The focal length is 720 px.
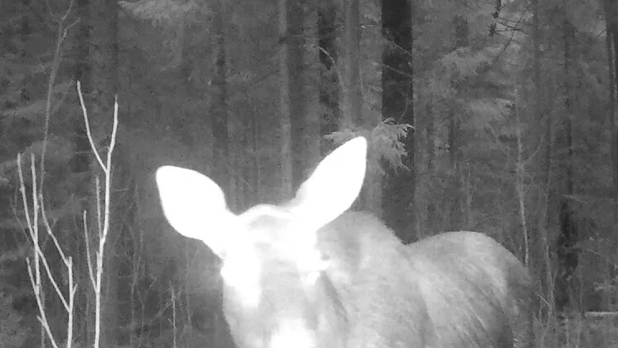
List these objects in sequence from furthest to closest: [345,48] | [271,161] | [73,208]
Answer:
[271,161] > [73,208] > [345,48]

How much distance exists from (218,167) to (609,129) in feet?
34.8

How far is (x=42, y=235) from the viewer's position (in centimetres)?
981

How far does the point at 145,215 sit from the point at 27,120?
270 cm

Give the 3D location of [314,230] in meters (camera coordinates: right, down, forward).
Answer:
(0.02, 0.20, 2.50)

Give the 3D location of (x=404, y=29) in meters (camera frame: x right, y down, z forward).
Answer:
(1.09, -1.65, 8.16)

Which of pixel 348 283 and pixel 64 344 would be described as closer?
pixel 348 283

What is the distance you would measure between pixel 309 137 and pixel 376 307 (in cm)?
544

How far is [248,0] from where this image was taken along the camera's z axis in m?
8.76

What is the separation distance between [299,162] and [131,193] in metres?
4.57

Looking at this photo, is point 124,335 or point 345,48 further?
point 124,335

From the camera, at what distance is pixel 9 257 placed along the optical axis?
30.4 feet

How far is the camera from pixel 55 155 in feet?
32.8

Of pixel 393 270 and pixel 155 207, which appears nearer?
pixel 393 270

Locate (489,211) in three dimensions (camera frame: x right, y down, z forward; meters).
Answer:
(4.05, 0.84, 16.04)

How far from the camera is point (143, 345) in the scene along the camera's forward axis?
33.8ft

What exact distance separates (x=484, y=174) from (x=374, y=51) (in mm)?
7663

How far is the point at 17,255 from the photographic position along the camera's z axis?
31.0 ft

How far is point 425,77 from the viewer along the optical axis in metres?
9.26

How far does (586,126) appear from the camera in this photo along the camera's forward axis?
60.3 ft

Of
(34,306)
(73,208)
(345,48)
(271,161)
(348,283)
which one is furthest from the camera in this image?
(271,161)

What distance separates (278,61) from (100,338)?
12.5ft

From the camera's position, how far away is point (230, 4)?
832 centimetres
